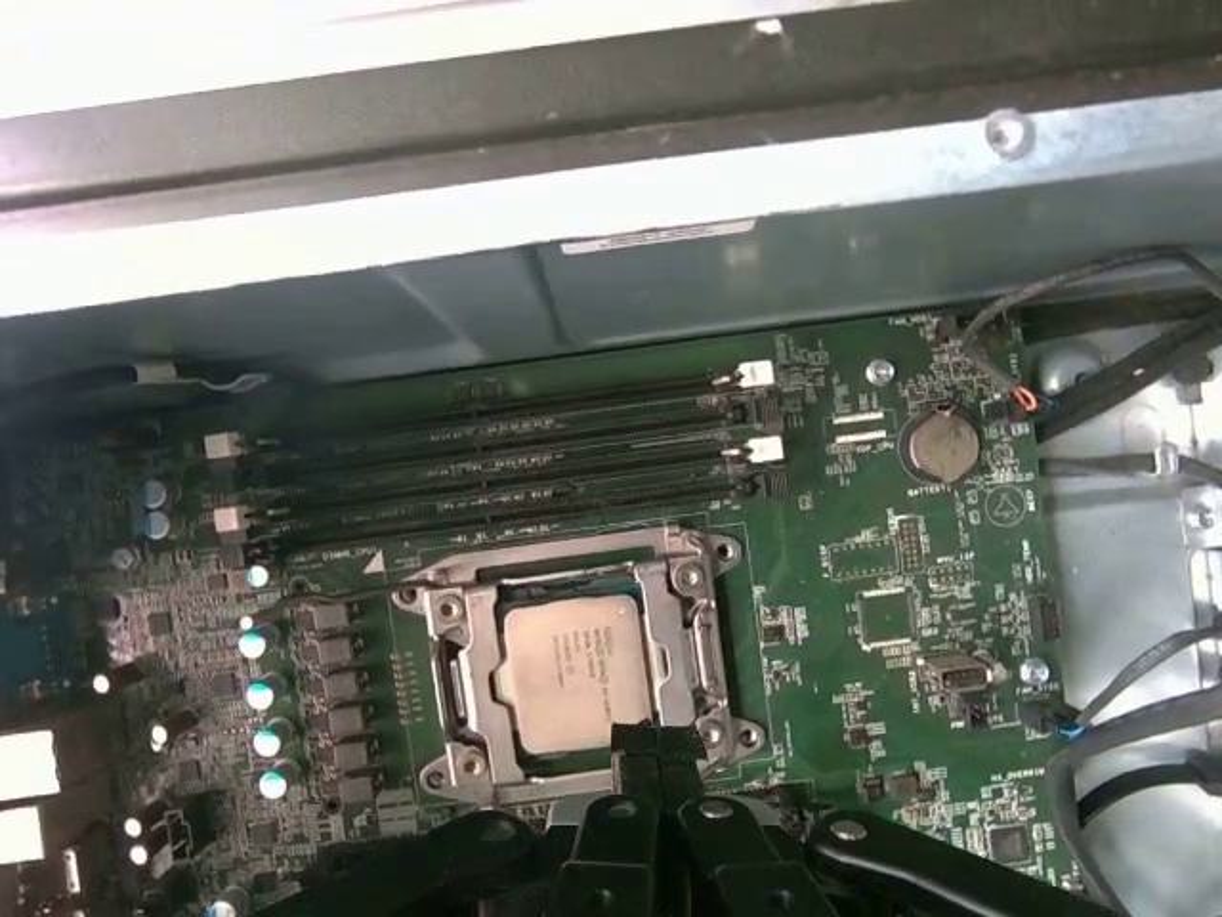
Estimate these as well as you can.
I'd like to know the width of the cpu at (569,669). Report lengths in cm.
4.4 cm.
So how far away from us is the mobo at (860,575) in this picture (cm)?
22.8 cm.
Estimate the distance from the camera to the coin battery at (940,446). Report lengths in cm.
22.2 cm.
